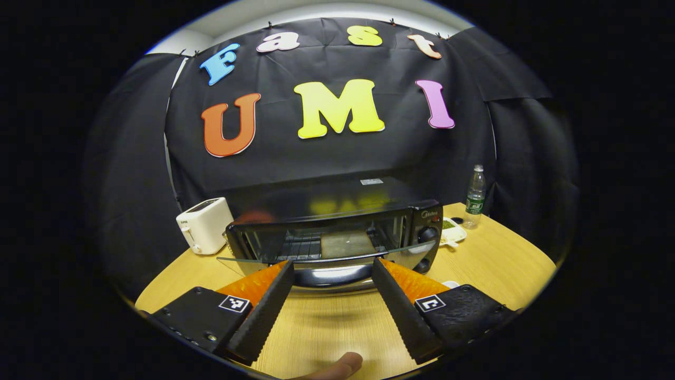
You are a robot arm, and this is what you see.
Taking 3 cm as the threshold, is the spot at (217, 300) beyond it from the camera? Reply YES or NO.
YES
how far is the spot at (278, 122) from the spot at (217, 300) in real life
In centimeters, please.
Straight line: 61.8 cm.
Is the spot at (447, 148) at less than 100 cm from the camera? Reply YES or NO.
YES
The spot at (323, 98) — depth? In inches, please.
The camera is 20.9 in from the spot at (323, 98).
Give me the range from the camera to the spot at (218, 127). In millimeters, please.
I'd estimate 514 mm.
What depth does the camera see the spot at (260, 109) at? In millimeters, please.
Approximately 521 mm.
